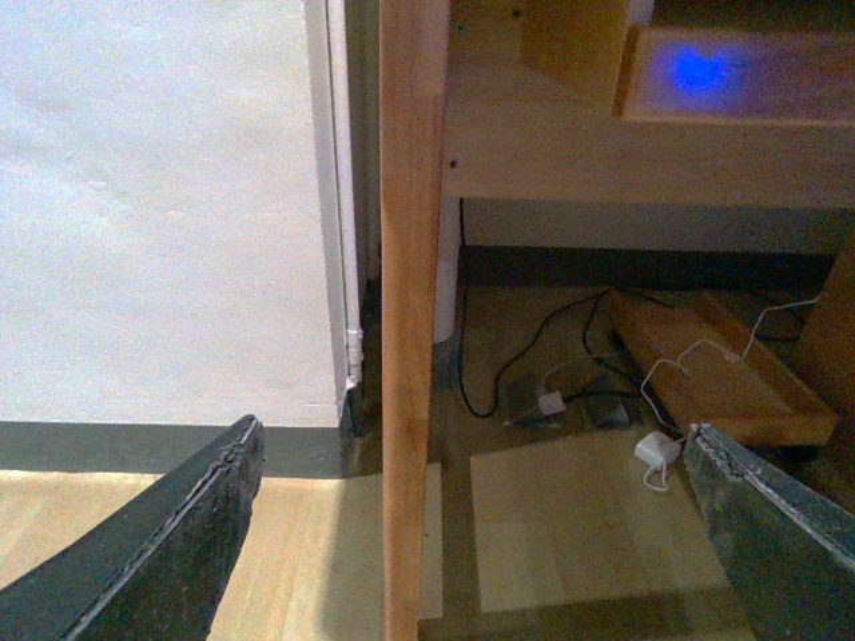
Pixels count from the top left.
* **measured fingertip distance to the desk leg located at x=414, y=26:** 24.1 cm
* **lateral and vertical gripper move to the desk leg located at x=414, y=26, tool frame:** left 1.5 cm, then up 6.8 cm
